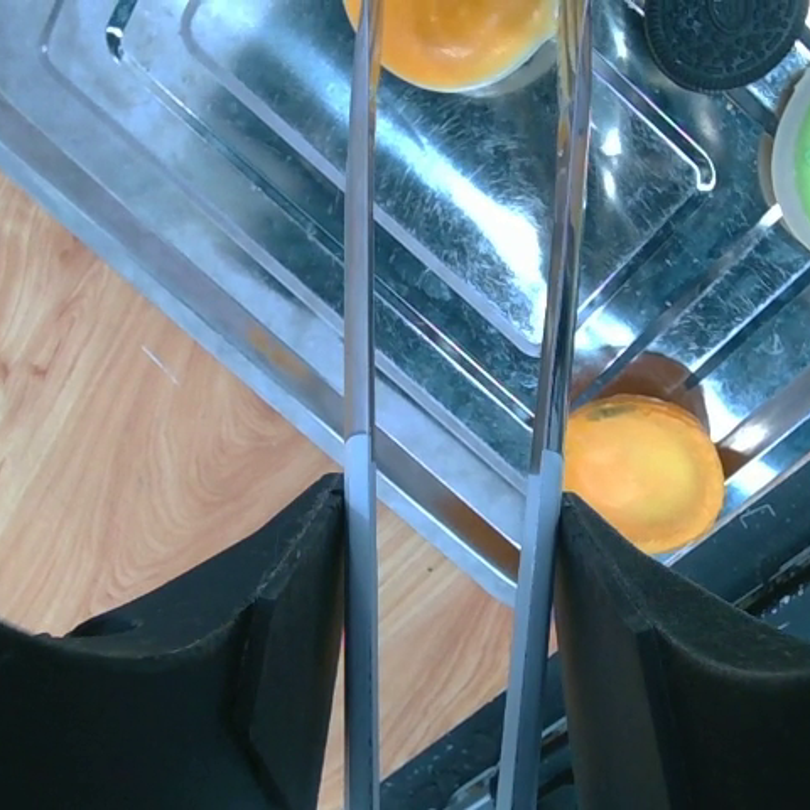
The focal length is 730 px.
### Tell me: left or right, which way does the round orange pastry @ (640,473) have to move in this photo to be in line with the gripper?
left

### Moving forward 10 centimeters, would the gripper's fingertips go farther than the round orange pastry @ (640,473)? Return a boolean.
true

